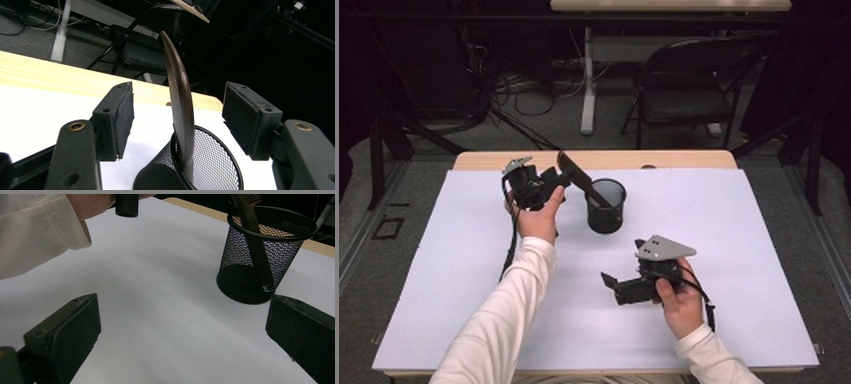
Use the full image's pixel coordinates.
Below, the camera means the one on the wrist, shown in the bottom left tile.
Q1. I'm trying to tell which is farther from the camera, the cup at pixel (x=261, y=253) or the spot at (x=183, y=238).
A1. The spot at (x=183, y=238) is the more distant one.

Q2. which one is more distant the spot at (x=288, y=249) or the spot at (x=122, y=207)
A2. My answer is the spot at (x=122, y=207).

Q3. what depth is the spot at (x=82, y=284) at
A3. It's about 26.3 centimeters away.

